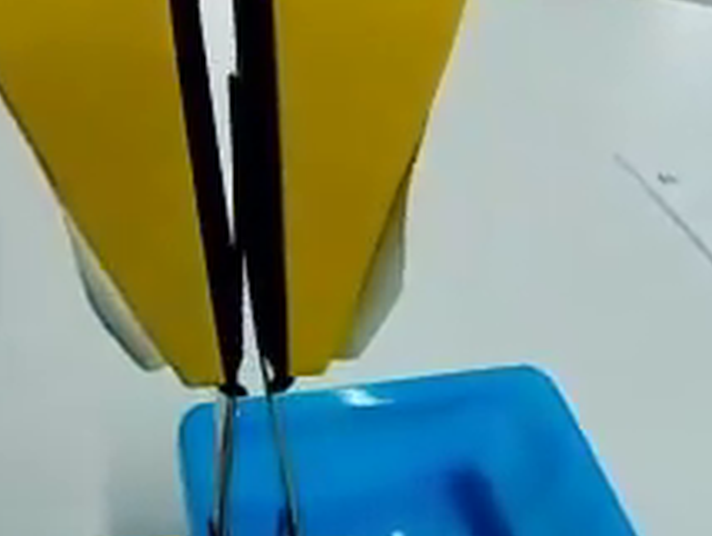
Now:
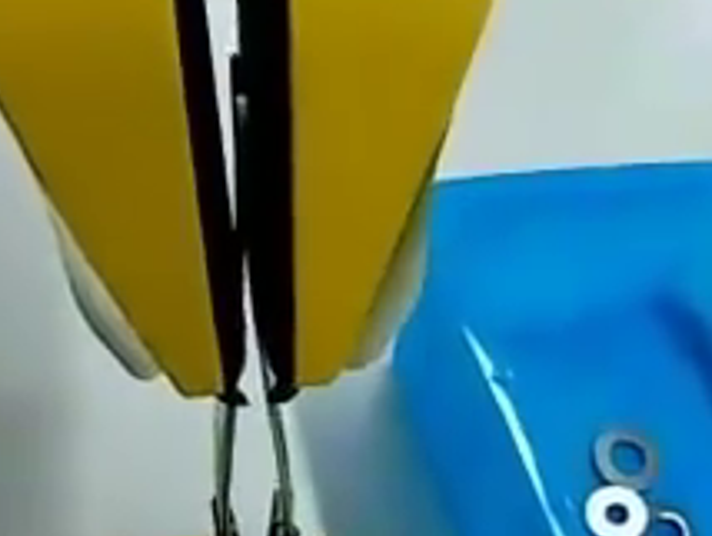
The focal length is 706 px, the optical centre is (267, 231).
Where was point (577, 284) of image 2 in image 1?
[368, 470]
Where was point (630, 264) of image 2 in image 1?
[421, 453]
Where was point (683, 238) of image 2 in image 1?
[475, 431]
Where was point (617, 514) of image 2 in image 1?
out of view
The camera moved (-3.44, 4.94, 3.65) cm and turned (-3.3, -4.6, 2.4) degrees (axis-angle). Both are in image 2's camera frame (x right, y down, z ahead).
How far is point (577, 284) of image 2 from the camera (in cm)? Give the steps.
Same point in image 1: (368, 470)
Lens distortion: too large to triangulate
Estimated depth ≈ 18.8 cm
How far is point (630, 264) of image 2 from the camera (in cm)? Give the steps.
Same point in image 1: (421, 453)
Lens distortion: too large to triangulate
Estimated depth ≈ 18.9 cm
